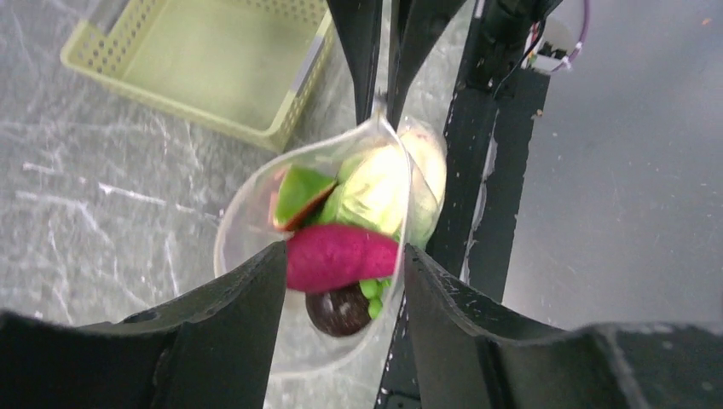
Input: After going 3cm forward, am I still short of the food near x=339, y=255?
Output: Yep.
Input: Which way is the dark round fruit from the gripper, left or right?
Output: I'd say left.
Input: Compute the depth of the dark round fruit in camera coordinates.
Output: It's about 31.0cm away.
